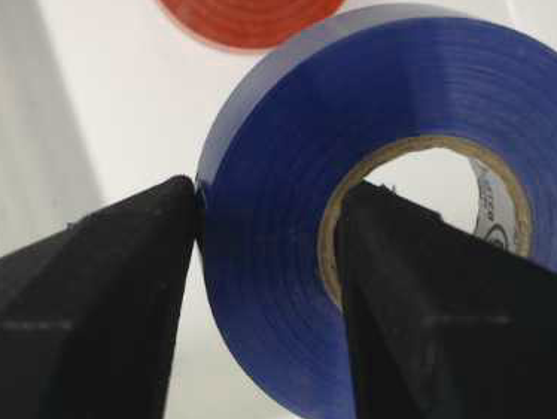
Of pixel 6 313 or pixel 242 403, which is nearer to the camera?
pixel 6 313

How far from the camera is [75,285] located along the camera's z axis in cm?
10.4

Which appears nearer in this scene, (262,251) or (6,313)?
(6,313)

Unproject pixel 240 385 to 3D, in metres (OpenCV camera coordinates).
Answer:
(-0.013, 0.059, 0.326)

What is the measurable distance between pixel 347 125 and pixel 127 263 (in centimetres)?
4.5

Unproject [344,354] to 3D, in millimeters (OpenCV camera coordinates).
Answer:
(11, 24, 160)

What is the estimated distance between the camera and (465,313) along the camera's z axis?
94mm

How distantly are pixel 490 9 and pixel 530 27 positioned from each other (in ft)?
0.05

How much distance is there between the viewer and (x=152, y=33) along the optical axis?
1.072 ft

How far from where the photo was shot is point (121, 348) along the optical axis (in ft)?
0.38

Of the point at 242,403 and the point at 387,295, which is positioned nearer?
the point at 387,295

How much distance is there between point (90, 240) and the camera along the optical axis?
12.0 cm

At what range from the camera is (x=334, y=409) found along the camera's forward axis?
164mm

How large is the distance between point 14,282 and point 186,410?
0.22 m

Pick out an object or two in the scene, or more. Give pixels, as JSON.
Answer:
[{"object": "blue tape", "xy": [426, 206]}]

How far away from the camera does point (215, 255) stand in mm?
148

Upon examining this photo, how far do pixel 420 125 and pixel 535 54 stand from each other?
20 millimetres

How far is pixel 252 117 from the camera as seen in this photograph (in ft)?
0.46
